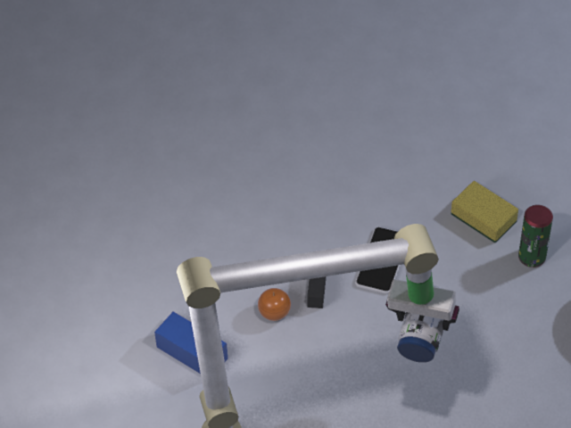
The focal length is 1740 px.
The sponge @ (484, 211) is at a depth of 3.33 meters.
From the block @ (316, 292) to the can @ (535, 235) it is 0.42 meters.
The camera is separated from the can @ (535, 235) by 3.21 meters.
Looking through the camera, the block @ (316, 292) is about 3.22 meters away.
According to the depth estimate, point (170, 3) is 3.74 meters from the camera.
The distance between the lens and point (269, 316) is 3.20 meters.
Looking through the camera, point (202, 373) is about 2.88 meters away.
